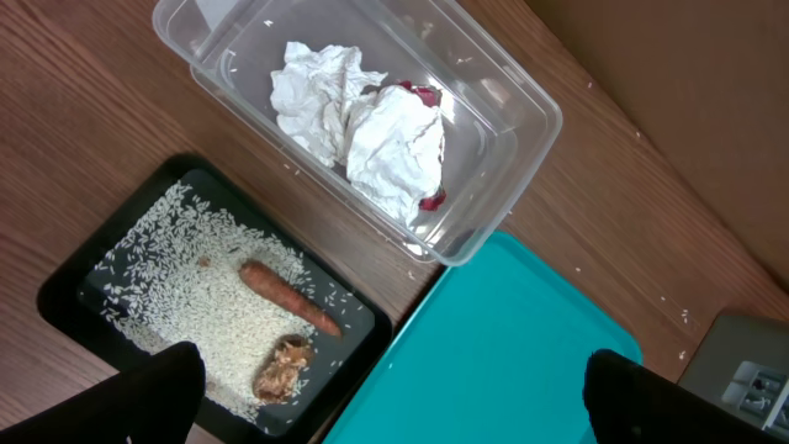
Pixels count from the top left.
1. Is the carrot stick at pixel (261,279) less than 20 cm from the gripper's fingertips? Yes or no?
No.
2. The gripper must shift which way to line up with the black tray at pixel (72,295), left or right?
Left, no doubt.
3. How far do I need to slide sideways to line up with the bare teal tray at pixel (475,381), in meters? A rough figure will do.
0.09 m to the right.
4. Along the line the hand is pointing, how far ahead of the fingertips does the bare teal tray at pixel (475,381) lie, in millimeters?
Something like 268 mm.
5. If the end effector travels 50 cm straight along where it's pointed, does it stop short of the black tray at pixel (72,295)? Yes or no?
No.
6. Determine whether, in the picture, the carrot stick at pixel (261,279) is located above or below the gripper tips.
The carrot stick at pixel (261,279) appears above the gripper tips in the picture.
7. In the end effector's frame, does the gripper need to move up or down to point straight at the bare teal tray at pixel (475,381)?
You'd move down.
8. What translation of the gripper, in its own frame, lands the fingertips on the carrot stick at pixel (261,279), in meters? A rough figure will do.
It's 0.13 m to the left, 0.14 m down and 0.25 m forward.
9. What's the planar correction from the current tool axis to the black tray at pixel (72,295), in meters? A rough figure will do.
Aligning the claw with the black tray at pixel (72,295) in the gripper frame takes 0.30 m to the left and 0.15 m down.
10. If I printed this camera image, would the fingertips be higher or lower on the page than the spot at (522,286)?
In the camera image, the fingertips appear lower than the spot at (522,286).
